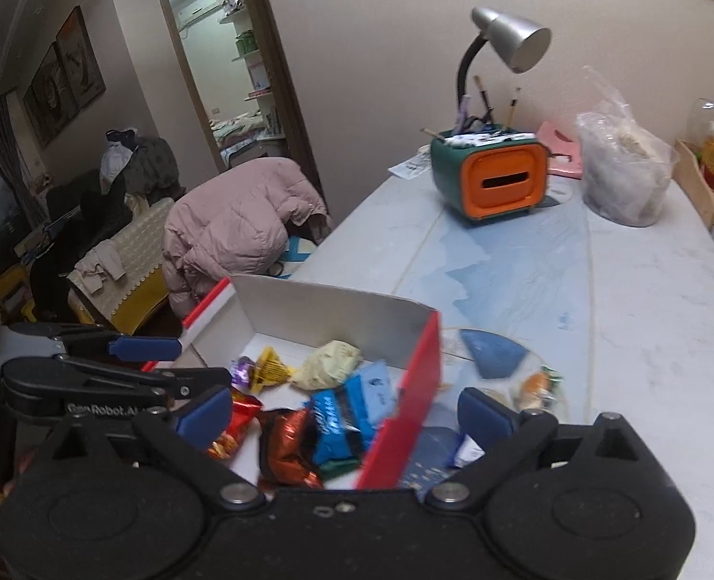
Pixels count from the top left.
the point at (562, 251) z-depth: 20.3 in.
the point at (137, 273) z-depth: 61.6 in.
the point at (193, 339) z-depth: 15.6 in.
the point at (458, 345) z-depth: 16.6 in.
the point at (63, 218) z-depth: 68.3 in.
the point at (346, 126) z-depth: 45.7 in.
